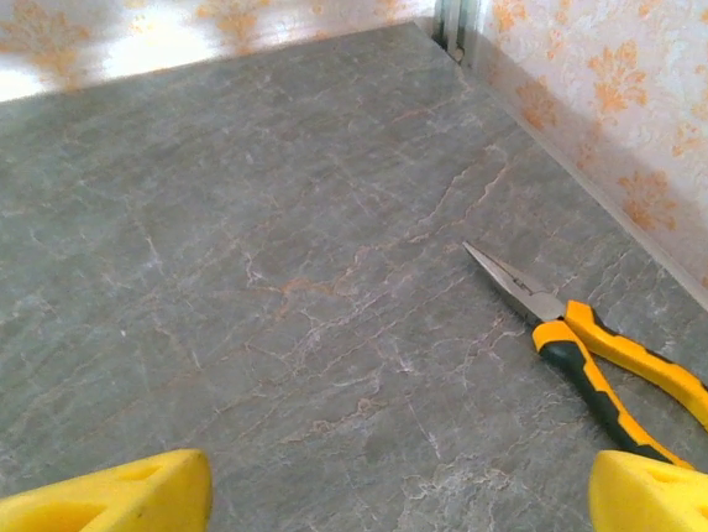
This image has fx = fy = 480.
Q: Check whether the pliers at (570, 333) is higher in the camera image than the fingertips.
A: Yes.
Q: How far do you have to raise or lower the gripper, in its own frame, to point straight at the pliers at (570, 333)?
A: Down 4.8 cm.
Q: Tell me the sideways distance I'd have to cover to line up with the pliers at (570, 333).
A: Right 8.3 cm.
